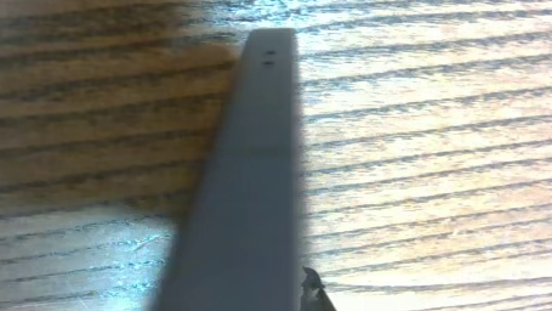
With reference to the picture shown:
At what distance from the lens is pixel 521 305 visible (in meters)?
0.151

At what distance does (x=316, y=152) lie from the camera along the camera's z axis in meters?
0.105

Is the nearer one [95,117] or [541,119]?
[95,117]

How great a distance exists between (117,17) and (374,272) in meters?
0.102

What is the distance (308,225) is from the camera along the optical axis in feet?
0.367

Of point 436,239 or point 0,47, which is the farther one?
point 436,239

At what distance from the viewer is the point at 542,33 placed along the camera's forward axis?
111 mm

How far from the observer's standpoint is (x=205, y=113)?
93 mm

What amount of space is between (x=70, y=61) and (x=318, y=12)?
5.6 cm

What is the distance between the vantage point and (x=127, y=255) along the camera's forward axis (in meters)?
0.100

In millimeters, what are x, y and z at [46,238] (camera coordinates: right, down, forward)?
(-56, 20, 93)

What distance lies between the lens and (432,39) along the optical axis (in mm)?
103

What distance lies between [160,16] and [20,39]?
0.094 feet

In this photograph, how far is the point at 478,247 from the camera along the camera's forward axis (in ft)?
0.437

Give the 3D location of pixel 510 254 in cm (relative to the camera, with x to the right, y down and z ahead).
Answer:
(8.2, 3.5, 13.9)

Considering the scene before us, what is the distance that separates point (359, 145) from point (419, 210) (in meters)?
0.032

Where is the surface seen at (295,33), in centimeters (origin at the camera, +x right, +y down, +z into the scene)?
(0.4, -2.8, 9.2)

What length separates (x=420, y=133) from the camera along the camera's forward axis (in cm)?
11.1

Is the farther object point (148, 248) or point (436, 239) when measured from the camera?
point (436, 239)

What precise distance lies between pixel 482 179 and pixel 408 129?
0.111 feet

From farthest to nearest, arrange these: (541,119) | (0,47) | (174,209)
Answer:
(541,119)
(174,209)
(0,47)

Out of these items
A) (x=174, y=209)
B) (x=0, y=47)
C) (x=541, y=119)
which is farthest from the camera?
(x=541, y=119)
